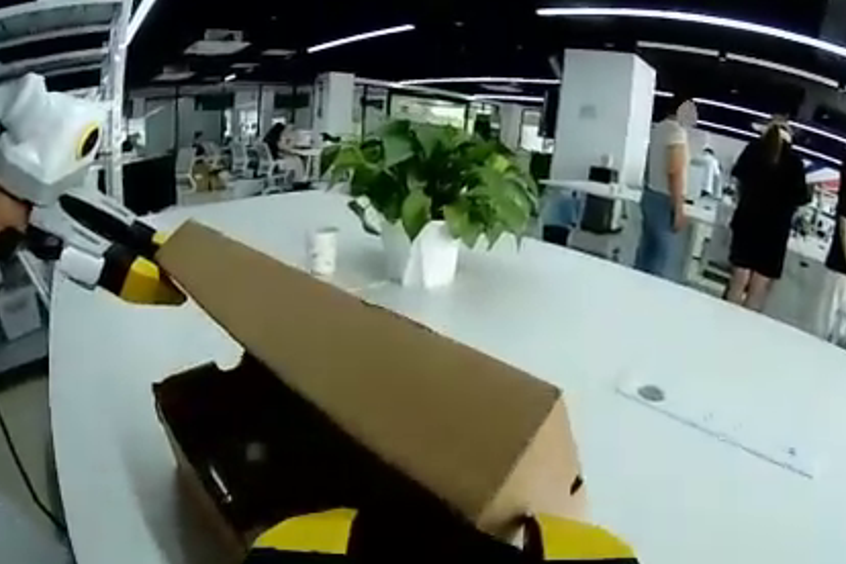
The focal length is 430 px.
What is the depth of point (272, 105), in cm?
610.2
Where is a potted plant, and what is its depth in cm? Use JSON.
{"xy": [436, 189], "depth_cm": 68.2}
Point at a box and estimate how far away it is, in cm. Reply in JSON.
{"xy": [350, 407], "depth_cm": 12.0}
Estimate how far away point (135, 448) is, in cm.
33.0
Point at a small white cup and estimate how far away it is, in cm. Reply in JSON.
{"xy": [323, 244], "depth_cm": 79.3}
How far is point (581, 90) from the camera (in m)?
5.078
